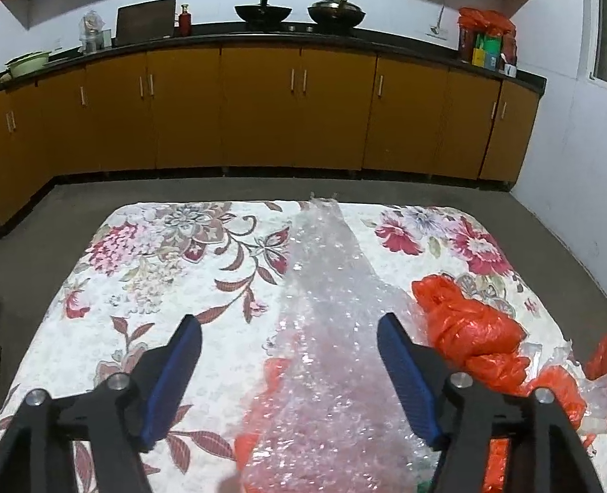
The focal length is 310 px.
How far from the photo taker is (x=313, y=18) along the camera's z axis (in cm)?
135.6

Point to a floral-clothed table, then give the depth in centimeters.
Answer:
(152,276), 29.1 centimeters

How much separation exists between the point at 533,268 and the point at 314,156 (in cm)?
124.8

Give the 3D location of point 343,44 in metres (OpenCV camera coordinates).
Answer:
(0.198, -0.958, 1.238)

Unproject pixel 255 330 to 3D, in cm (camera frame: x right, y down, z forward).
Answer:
(-4.0, 7.1, 25.3)

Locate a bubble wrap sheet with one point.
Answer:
[329, 342]

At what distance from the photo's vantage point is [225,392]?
0.669 feet

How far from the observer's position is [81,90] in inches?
46.07

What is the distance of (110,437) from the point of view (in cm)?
4.7

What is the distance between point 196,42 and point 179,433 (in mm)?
1526

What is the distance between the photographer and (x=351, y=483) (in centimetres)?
10.9

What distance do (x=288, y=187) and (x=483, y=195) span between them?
1.240 m

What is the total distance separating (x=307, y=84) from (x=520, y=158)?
148.6 cm

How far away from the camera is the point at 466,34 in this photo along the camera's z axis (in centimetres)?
152.9

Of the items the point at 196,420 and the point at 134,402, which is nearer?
the point at 134,402

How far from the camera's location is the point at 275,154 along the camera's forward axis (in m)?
1.557

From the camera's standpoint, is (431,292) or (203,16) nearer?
(431,292)

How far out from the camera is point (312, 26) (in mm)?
1409
